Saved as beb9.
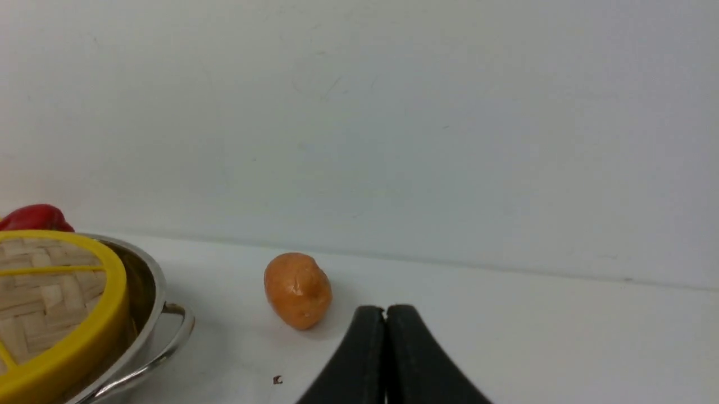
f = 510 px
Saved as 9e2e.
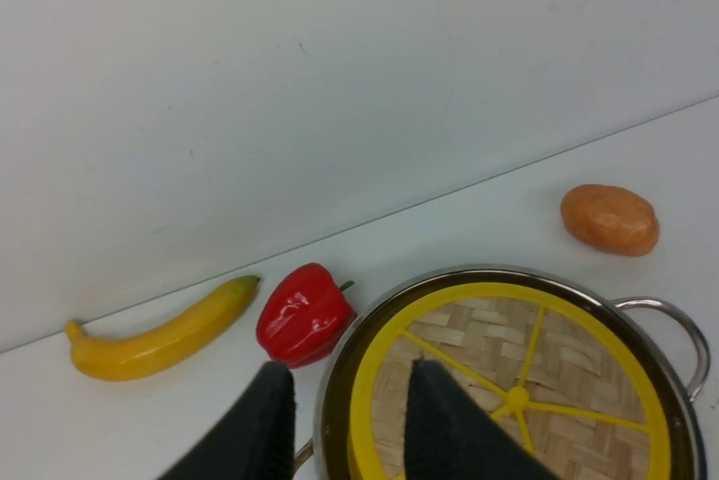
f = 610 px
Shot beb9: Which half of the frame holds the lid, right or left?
Left.

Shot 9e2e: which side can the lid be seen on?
Right.

